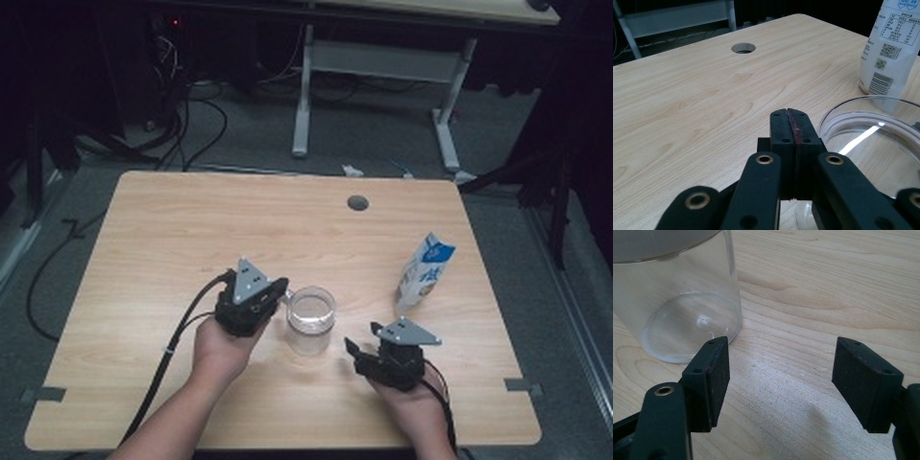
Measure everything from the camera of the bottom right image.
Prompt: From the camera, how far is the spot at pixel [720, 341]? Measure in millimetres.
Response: about 93 mm

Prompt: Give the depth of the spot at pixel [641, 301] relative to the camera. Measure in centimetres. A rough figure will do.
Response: about 10 cm

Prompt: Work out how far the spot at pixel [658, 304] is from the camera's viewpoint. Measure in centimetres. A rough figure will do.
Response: about 10 cm

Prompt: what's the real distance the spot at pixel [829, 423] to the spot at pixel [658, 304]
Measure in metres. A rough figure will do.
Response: about 0.11 m

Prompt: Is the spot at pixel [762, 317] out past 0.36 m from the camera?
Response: no

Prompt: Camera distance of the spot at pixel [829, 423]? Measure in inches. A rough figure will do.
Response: about 5 in

